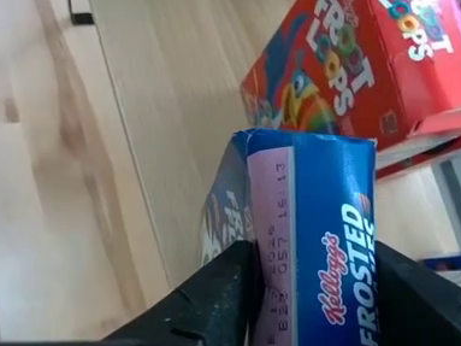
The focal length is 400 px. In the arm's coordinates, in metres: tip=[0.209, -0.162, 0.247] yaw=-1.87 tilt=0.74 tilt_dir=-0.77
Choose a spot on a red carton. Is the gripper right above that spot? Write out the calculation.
Red carton: at (366, 70)
Going straight down, the gripper lands at: (318, 263)
Offset right in the image ≈ 0.020 m
Offset up in the image ≈ 0.066 m
Image right, in the arm's axes = (cos(yaw), sin(yaw)) = (cos(-1.87), sin(-1.87)) = (-0.295, -0.956)
Image up, in the arm's axes = (-sin(yaw), cos(yaw)) = (0.956, -0.295)
Move = offset right × image right + offset up × image up = 0.020 × (-0.295, -0.956) + 0.066 × (0.956, -0.295) = (0.057, -0.039) m
Target = tip + move = (0.209, -0.162) + (0.057, -0.039) = (0.266, -0.201) m
Length of the move = √(0.057² + (-0.039)²) = 0.069 m
Lined up (within 0.02 m)? 0.069 ≥ 0.02, so no
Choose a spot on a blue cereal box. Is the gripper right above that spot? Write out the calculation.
Blue cereal box: at (290, 193)
Going straight down, the gripper lands at: (318, 263)
Offset right in the image ≈ -0.016 m
Offset up in the image ≈ 0.013 m
Image right, in the arm's axes = (cos(yaw), sin(yaw)) = (cos(-1.87), sin(-1.87)) = (-0.295, -0.956)
Image up, in the arm's axes = (-sin(yaw), cos(yaw)) = (0.956, -0.295)
Move = offset right × image right + offset up × image up = -0.016 × (-0.295, -0.956) + 0.013 × (0.956, -0.295) = (0.017, 0.011) m
Target = tip + move = (0.209, -0.162) + (0.017, 0.011) = (0.226, -0.151) m
Length of the move = √(0.017² + 0.011²) = 0.02025 m
Lined up (within 0.02 m)? 0.02025 ≥ 0.02, so no
